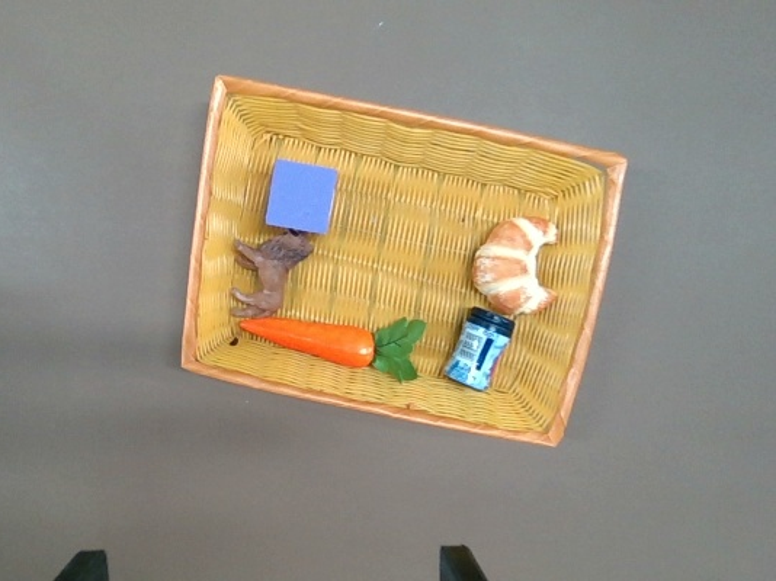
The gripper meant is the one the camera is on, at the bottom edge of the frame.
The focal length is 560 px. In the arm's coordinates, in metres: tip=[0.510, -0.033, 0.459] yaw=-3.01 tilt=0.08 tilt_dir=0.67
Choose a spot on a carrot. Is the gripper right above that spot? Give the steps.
Carrot: pixel (345, 344)
Spot straight below the gripper: (328, 344)
Error right in the image ≈ 0.018 m
Error up in the image ≈ 0.000 m
Image right, in the arm's axes = (cos(yaw), sin(yaw)) = (cos(-3.01), sin(-3.01)) = (-0.991, -0.131)
Image up, in the arm's axes = (-sin(yaw), cos(yaw)) = (0.131, -0.991)
Move = error right × image right + error up × image up = 0.018 × (-0.991, -0.131) + 0.000 × (0.131, -0.991) = (-0.018, -0.002) m
Goal = tip + move = (0.510, -0.033) + (-0.018, -0.002) = (0.492, -0.035) m
Distance to move = √((-0.018)² + (-0.002)²) = 0.018 m
Lined up (within 0.02 m)? 0.018 < 0.02, so yes
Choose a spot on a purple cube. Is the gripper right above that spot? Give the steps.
Purple cube: pixel (302, 189)
Spot straight below the gripper: (328, 344)
Error right in the image ≈ -0.021 m
Error up in the image ≈ 0.151 m
Image right, in the arm's axes = (cos(yaw), sin(yaw)) = (cos(-3.01), sin(-3.01)) = (-0.991, -0.131)
Image up, in the arm's axes = (-sin(yaw), cos(yaw)) = (0.131, -0.991)
Move = error right × image right + error up × image up = -0.021 × (-0.991, -0.131) + 0.151 × (0.131, -0.991) = (0.041, -0.147) m
Goal = tip + move = (0.510, -0.033) + (0.041, -0.147) = (0.551, -0.180) m
Distance to move = √(0.041² + (-0.147)²) = 0.153 m
Lined up (within 0.02 m)? 0.153 ≥ 0.02, so no
